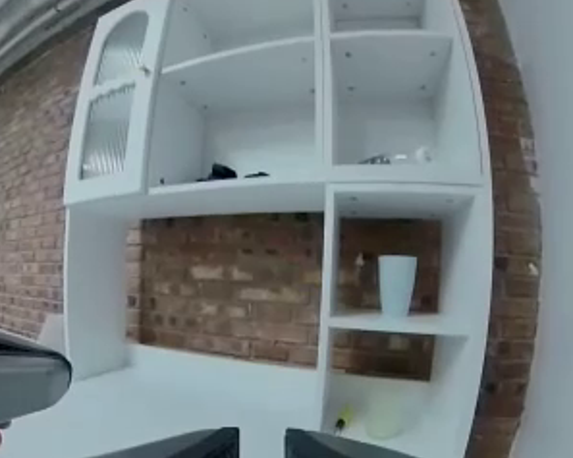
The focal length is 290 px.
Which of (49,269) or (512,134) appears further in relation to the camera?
(49,269)

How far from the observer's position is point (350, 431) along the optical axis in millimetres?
499

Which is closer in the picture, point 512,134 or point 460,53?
point 460,53

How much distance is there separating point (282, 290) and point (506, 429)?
2.701ft

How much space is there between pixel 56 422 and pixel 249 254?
68.2cm

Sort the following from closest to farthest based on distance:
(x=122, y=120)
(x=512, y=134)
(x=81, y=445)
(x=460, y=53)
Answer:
(x=81, y=445) < (x=460, y=53) < (x=122, y=120) < (x=512, y=134)

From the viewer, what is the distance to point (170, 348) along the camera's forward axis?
0.903 m

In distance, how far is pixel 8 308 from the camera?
117.1 cm

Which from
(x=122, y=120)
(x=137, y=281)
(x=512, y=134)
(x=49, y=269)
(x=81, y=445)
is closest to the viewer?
(x=81, y=445)

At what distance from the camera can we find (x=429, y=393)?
614 mm

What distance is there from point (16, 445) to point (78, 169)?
678 mm

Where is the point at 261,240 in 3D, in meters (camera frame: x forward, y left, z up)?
(0.887, 0.076, -0.034)

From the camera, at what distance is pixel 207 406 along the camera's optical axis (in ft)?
2.025

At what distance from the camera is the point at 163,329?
36.24 inches

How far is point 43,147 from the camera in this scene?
1.237 metres

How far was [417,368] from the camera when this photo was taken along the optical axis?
72.7cm

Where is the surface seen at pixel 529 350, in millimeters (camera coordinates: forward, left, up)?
(662, -716, -312)

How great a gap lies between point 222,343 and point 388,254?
577 millimetres

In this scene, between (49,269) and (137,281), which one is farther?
(49,269)

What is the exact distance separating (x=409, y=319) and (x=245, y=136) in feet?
2.174

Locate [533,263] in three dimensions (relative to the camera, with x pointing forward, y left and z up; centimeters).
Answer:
(70.3, -70.9, -6.5)

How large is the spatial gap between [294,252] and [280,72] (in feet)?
1.576

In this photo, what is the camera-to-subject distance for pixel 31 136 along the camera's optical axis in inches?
50.63
